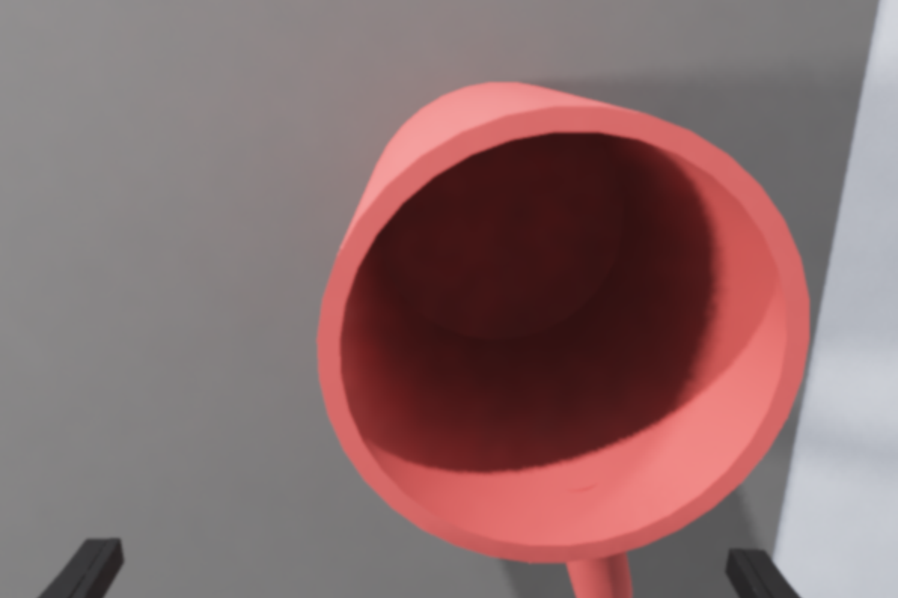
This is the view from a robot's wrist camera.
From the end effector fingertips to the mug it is 9.0 centimetres.
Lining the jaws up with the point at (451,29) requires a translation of 0.5 centimetres to the right and 7.3 centimetres up.
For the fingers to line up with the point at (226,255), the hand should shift 5.1 centimetres to the left.
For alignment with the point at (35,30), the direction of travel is left.
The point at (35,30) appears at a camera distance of 17.4 centimetres.
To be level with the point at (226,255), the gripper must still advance 9.2 centimetres.
